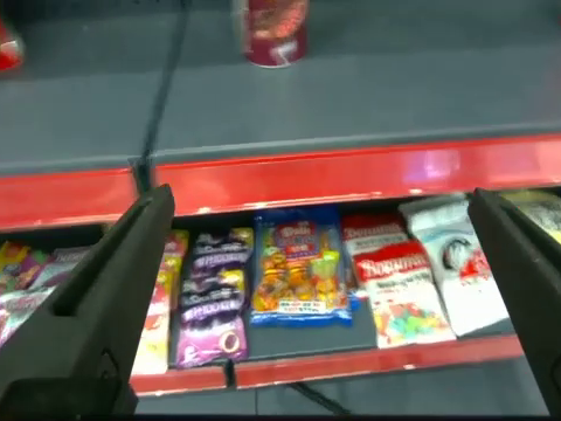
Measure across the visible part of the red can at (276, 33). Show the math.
Actual size ≈ 6.0 cm
Edges: (241, 33), (305, 33)
Size in the image = 305 − 241 = 64 px
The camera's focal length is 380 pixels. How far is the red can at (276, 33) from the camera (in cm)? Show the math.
Distance = focal length × actual size ÷ size in the image = 380 × 6.0 ÷ 64 = 35.6 cm
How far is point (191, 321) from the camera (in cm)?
60.2
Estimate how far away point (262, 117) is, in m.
0.305
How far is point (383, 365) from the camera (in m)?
0.593
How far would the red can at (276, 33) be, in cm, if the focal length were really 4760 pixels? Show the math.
Distance = focal length × actual size ÷ size in the image = 4760 × 6.0 ÷ 64 = 446.2 cm
